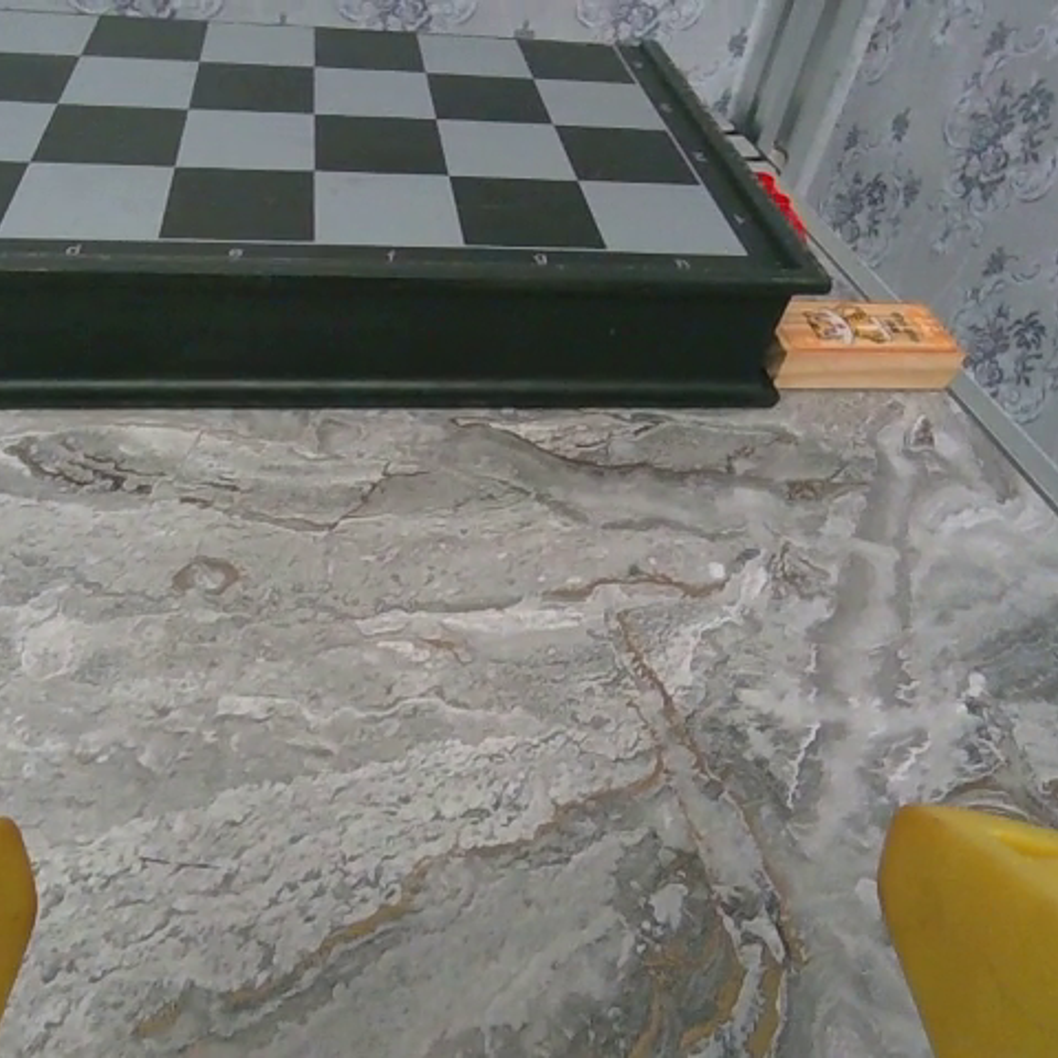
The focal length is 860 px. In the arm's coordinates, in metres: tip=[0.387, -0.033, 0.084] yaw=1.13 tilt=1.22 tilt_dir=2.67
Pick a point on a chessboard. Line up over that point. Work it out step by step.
Chessboard: at (7, 208)
Spot straight below the gripper: (425, 1030)
Offset right in the image ≈ -0.113 m
Offset up in the image ≈ 0.179 m
Image right, in the arm's axes = (cos(yaw), sin(yaw)) = (cos(1.13), sin(1.13)) = (0.427, 0.904)
Image up, in the arm's axes = (-sin(yaw), cos(yaw)) = (-0.904, 0.427)
Move = offset right × image right + offset up × image up = -0.113 × (0.427, 0.904) + 0.179 × (-0.904, 0.427) = (-0.210, -0.026) m
New position = tip + move = (0.387, -0.033) + (-0.210, -0.026) = (0.177, -0.059) m
Distance to move = √((-0.210)² + (-0.026)²) = 0.212 m
Lined up before the move (within 0.02 m)? 0.212 ≥ 0.02, so no
